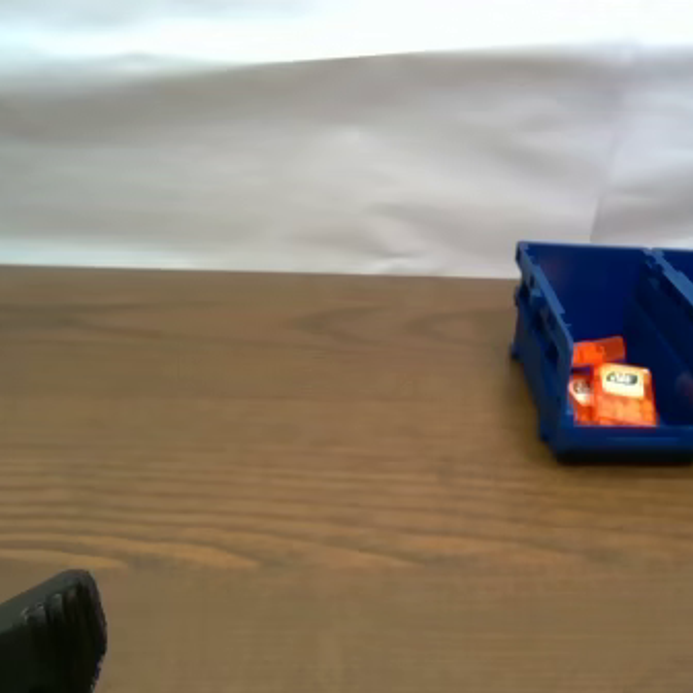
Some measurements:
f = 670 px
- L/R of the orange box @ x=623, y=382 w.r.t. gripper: right
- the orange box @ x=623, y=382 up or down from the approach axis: down
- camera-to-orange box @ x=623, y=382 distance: 0.414 m
